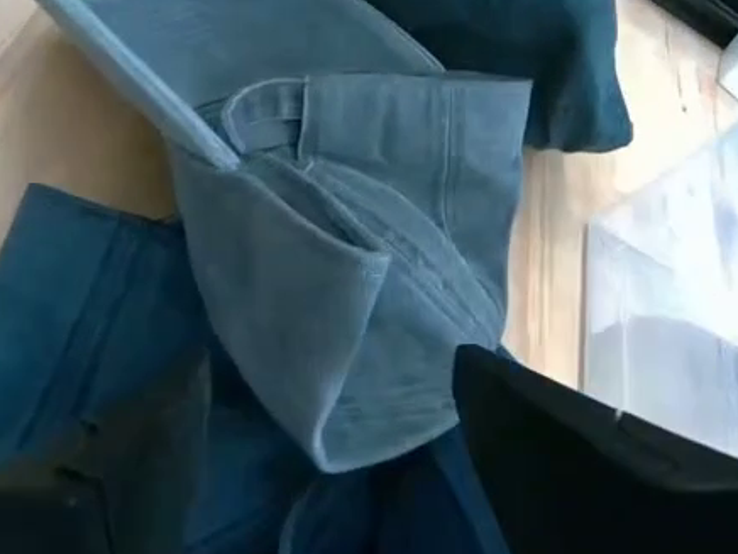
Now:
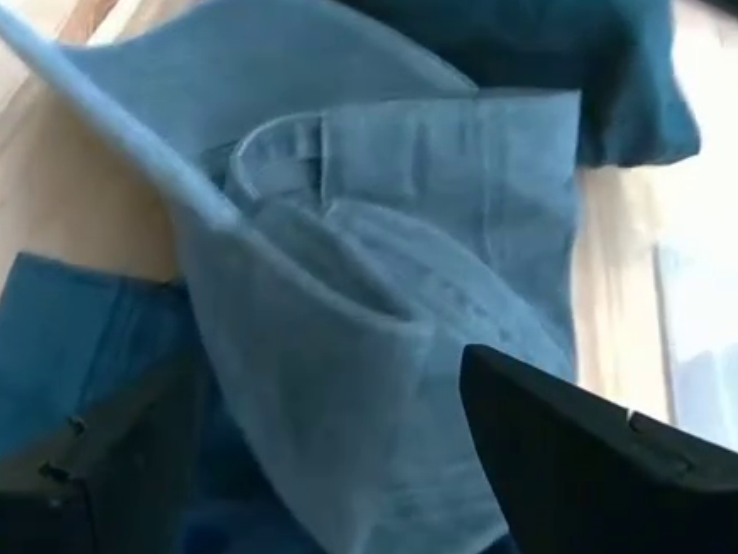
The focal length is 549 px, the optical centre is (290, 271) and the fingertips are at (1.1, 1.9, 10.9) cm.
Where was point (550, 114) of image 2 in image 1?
[505, 99]
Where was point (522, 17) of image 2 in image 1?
[486, 7]
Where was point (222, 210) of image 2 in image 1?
[223, 155]
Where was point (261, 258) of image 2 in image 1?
[260, 198]
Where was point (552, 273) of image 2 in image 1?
[493, 239]
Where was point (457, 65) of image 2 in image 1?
[427, 46]
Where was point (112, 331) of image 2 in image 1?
[111, 258]
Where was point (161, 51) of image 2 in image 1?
[164, 6]
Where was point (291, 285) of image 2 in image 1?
[283, 221]
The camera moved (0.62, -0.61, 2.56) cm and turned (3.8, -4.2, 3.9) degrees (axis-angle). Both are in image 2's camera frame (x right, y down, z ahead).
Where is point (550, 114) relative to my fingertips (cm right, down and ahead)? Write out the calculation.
In image 1: (505, 99)
Lens distortion: small, but the parallax is too slight for a reliable depth
Estimated depth: about 20.8 cm
Right of the camera: about 10.0 cm
Down from the camera: about -6.0 cm
From the fingertips = (right, down, depth) - fingertips = (10.0, -6.0, 20.8) - (1.1, 1.9, 10.9) = (8.9, -7.9, 9.9) cm
Between the fingers? no
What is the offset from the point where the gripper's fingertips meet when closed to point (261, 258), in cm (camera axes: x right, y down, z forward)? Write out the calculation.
In image 1: (260, 198)
Lens distortion: small
Without the rotation = (260, 198) rotated by (-3.8, 4.2, -3.9) degrees = (297, 236)
Shift in x = 297 - 261 = 36 px
Pixels from centre = 297 - 290 = 7 px
Depth = (focal length * move right - pixels from centre * move ahead) / shift = (549 * 0.62 - 7 * 2.56) / 36 = (340.38 - 17.92) / 36 = 322.46 / 36 = 9.0 cm
Right of the camera = (x - centre x) * depth / focal length = (261 - 290) * 9.0 / 549 = -0.5 cm
Down from the camera = (y - centre y) * depth / focal length = (258 - 271) * 9.0 / 549 = -0.2 cm
From the fingertips = (right, down, depth) - fingertips = (-0.5, -0.2, 9.0) - (1.1, 1.9, 10.9) = (-1.6, -2.1, -1.9) cm
Between the fingers? no
